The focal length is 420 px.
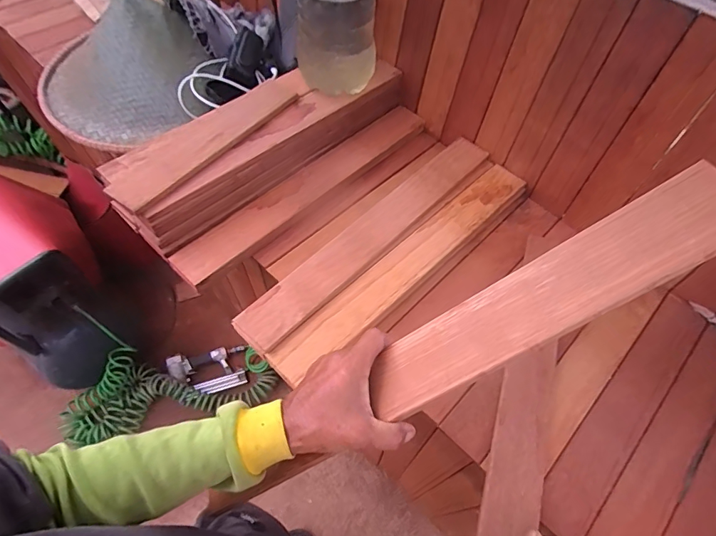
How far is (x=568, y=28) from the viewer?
57.1 centimetres

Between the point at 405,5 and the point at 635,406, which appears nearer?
the point at 635,406

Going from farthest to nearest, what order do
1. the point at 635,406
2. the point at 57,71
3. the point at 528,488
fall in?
1. the point at 57,71
2. the point at 635,406
3. the point at 528,488

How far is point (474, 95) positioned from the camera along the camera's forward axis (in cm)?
72.6

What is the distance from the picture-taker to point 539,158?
68.3 cm

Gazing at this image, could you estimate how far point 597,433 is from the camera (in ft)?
1.693

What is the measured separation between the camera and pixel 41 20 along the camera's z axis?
1031 millimetres

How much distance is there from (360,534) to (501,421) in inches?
35.15

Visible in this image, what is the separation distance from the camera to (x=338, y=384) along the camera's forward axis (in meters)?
0.343

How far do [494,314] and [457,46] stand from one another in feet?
1.790

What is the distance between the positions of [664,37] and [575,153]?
0.174 m

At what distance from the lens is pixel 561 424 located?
51.7 cm

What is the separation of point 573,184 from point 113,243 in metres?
1.434

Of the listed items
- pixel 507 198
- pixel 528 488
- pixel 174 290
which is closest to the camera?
pixel 528 488

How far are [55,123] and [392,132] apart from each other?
61.2cm

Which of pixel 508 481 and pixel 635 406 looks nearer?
pixel 508 481

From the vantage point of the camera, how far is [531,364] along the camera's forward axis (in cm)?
54.7

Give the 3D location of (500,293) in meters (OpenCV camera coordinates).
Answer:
(0.118, 0.022, 0.340)

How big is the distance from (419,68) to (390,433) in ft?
2.177

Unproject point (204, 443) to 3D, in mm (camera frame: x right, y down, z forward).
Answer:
(-119, 139, 329)

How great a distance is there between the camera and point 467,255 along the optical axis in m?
0.673

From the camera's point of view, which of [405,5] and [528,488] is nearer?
[528,488]

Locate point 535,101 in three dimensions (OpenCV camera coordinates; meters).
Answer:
(0.275, -0.254, 0.654)
